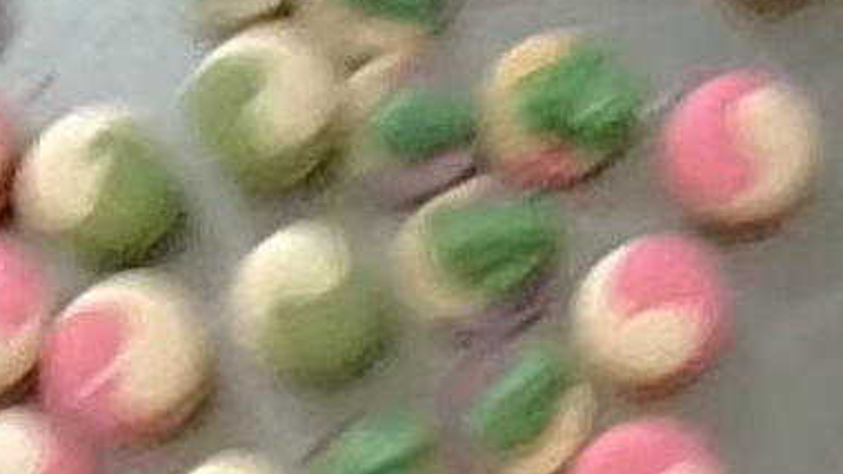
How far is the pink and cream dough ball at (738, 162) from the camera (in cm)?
45.5
